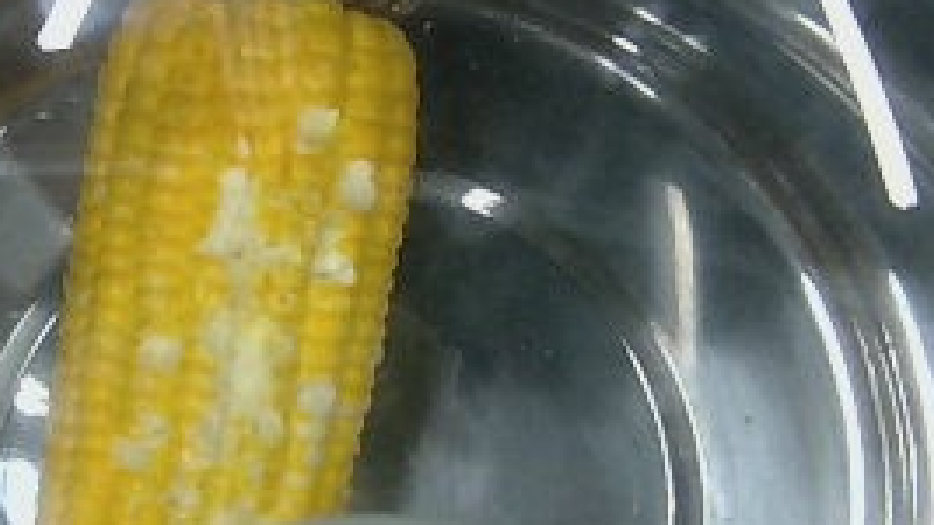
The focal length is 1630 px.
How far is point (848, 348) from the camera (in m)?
0.26
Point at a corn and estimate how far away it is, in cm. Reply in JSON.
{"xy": [225, 323], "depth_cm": 23.7}
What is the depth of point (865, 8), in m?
0.20
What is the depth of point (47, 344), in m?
0.28
